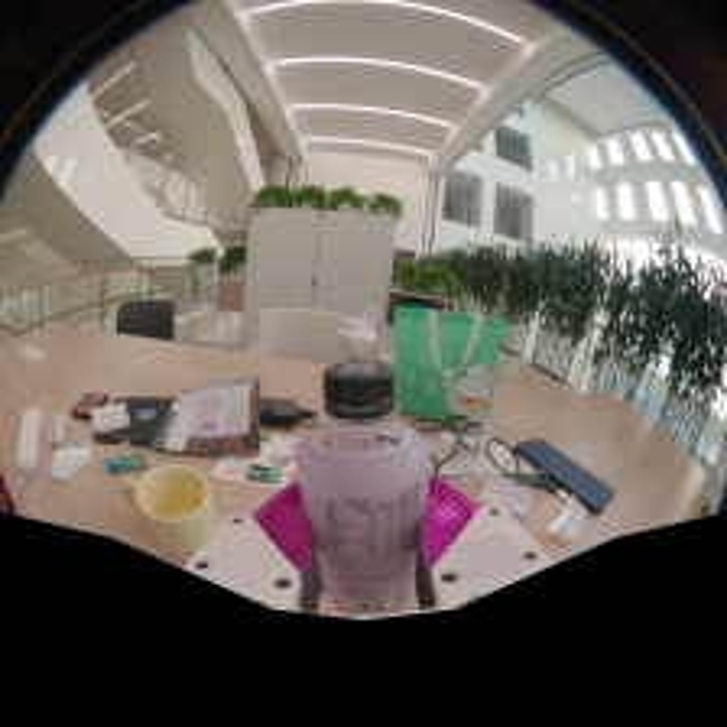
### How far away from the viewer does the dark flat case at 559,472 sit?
44.5 centimetres or so.

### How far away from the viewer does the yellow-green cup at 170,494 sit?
26.5 centimetres or so.

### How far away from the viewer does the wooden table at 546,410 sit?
79.8 centimetres or so.

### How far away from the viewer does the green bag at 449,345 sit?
62.3 centimetres or so.

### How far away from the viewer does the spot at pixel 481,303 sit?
453.0 centimetres or so.

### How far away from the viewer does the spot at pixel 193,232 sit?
479.4 centimetres or so.

